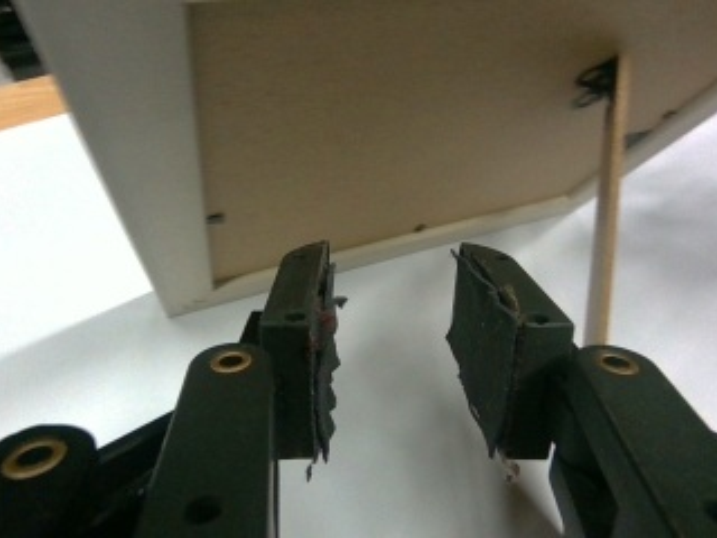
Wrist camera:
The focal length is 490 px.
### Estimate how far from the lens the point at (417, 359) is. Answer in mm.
229 mm

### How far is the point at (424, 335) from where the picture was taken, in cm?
23.8 cm

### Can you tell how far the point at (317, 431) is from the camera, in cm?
8.5 cm

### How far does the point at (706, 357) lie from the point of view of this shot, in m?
0.245 m

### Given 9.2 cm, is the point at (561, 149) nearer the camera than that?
no

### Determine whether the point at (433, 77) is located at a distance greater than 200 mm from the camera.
no

